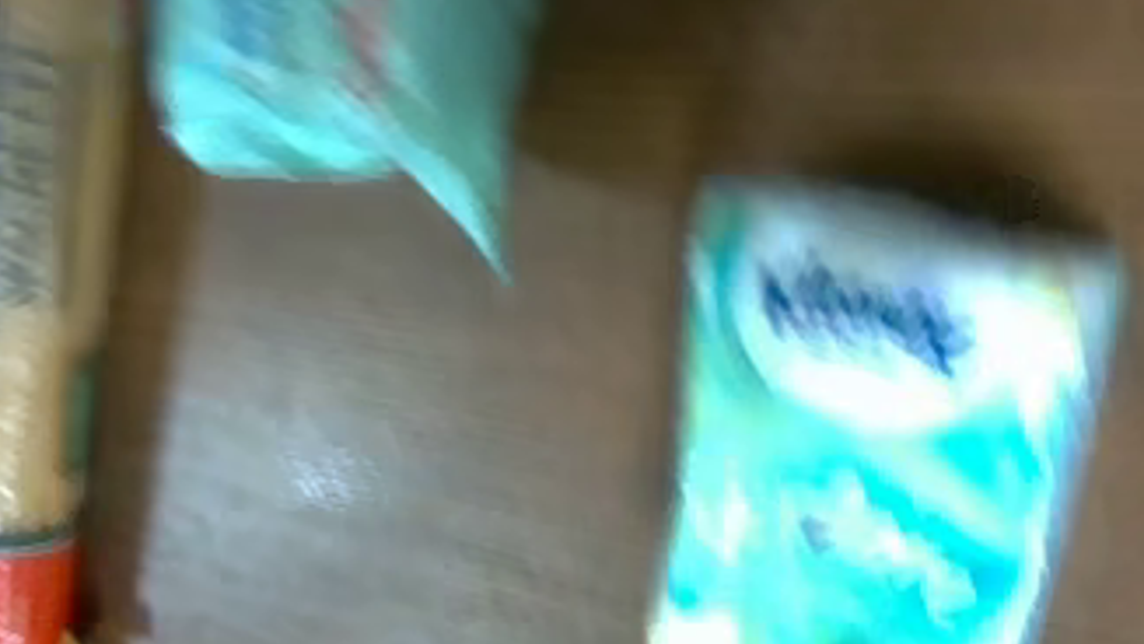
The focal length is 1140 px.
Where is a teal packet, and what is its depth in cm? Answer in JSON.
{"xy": [897, 344], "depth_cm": 14.3}
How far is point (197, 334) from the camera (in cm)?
24.8
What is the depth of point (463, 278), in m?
0.210
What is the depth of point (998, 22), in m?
0.156
